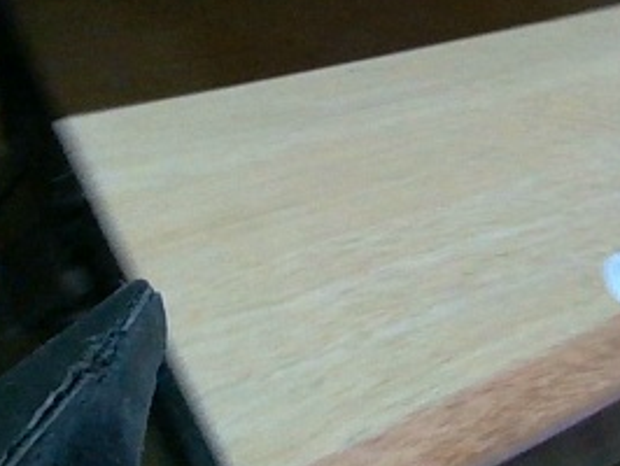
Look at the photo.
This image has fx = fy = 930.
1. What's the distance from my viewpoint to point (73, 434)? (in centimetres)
That's 8.6 cm.
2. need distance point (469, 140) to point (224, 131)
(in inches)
Around 3.2 in, point to point.
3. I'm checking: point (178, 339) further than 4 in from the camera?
Yes
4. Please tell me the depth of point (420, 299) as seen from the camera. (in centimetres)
It's about 25.6 cm away.
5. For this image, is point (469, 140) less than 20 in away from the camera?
Yes
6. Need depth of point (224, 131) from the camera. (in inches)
About 11.7 in.
